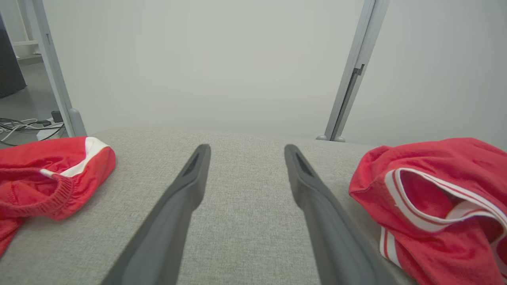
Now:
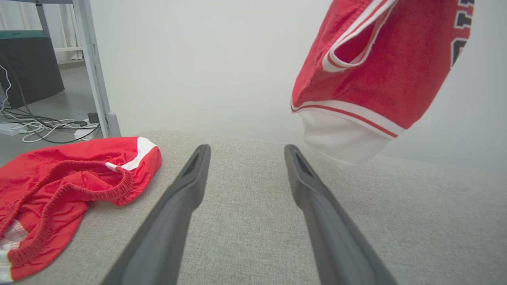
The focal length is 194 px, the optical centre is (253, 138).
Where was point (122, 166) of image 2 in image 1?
[63, 172]
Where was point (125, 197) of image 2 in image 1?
[62, 210]
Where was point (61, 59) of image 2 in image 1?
[23, 54]
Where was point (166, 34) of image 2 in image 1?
[128, 20]
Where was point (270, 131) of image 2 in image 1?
[248, 123]
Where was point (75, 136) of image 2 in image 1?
[38, 137]
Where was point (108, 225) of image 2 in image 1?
[42, 244]
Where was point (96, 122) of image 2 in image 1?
[61, 121]
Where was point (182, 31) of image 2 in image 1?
[146, 17]
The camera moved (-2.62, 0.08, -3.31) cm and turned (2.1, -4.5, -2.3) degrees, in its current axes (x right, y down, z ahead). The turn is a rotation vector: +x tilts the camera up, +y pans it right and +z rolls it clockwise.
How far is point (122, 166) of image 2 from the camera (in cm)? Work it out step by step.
In image 1: (63, 172)
Lens distortion: too large to triangulate
Estimated depth ≈ 27.6 cm
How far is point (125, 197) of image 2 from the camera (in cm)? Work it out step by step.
In image 1: (62, 210)
Lens distortion: too large to triangulate
Estimated depth ≈ 23.3 cm
